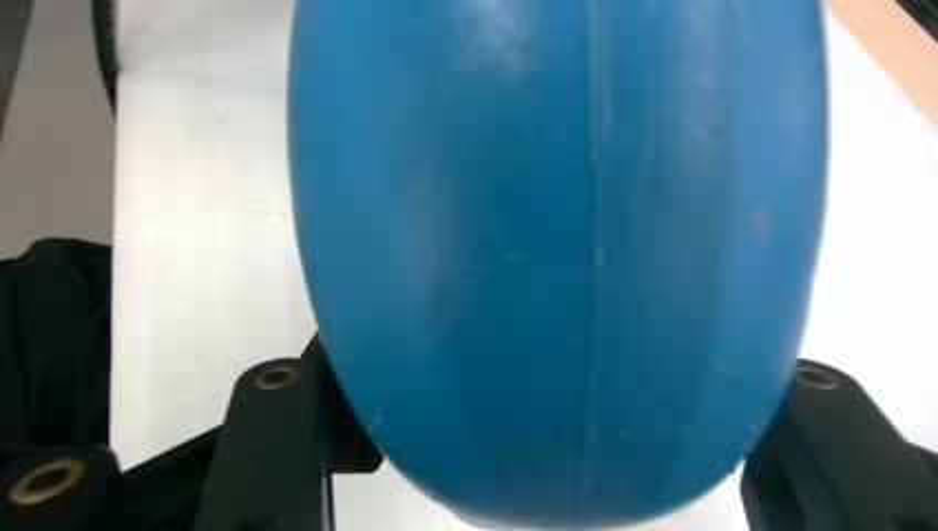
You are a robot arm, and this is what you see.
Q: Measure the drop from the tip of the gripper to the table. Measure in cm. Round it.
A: I'd estimate 13 centimeters.
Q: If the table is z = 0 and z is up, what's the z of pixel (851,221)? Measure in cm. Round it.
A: It's 0 centimeters up.
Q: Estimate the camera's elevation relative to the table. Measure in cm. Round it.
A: The camera is at 23 centimeters.
